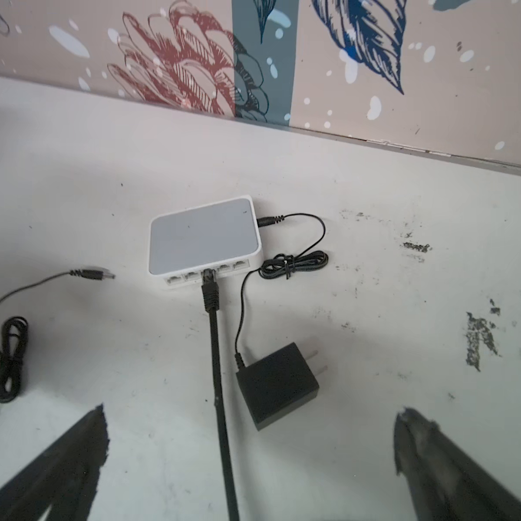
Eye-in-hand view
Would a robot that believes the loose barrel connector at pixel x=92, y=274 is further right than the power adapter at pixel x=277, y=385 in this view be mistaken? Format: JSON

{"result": "yes"}

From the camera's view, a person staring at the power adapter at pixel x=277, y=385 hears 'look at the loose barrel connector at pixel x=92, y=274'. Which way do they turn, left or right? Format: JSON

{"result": "left"}

